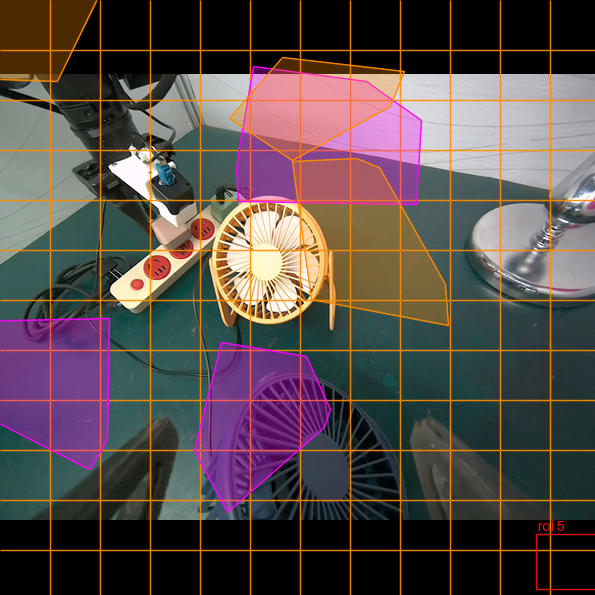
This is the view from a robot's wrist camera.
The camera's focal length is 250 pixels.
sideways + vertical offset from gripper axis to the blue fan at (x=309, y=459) Right: 1.4 cm and down: 7.4 cm
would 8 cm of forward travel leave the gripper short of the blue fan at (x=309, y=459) No
